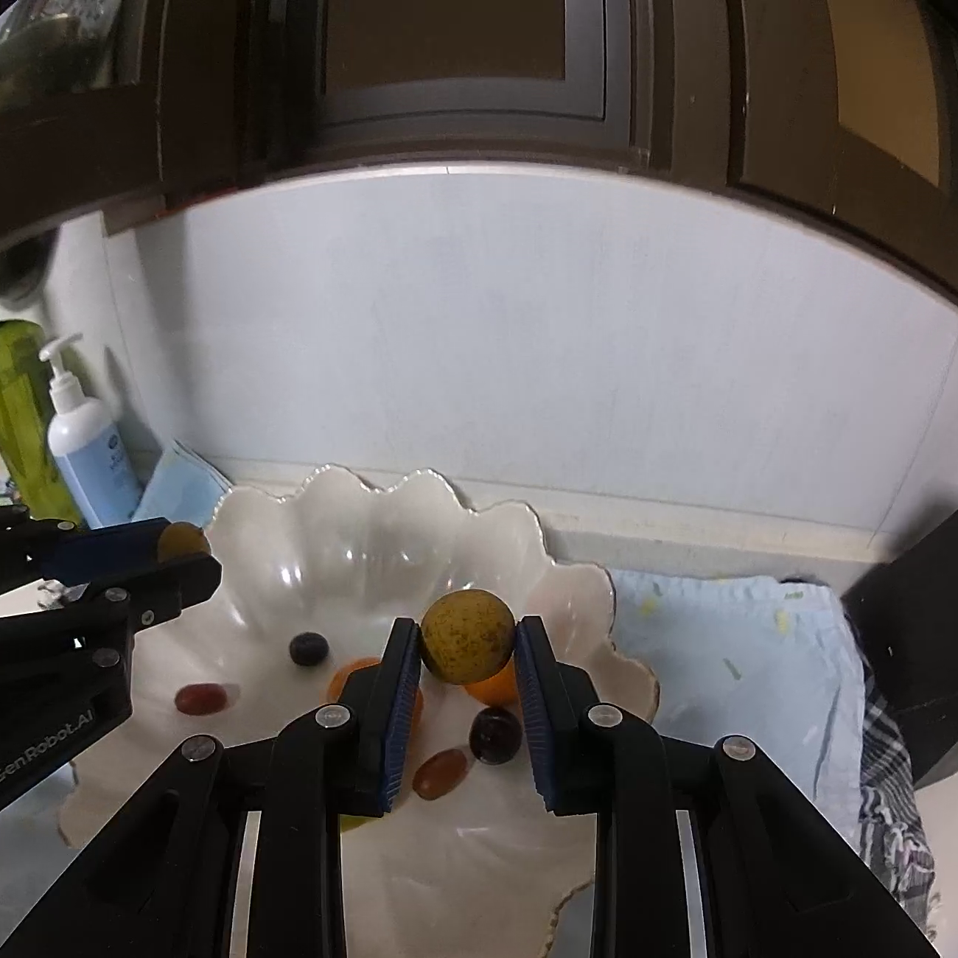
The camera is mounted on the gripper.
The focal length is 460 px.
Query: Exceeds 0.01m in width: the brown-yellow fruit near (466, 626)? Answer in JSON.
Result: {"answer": true}
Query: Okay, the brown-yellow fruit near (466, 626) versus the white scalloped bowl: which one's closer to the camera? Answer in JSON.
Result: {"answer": "brown-yellow fruit"}
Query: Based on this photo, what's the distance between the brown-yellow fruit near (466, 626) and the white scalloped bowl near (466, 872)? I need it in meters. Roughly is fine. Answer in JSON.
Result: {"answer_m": 0.13}
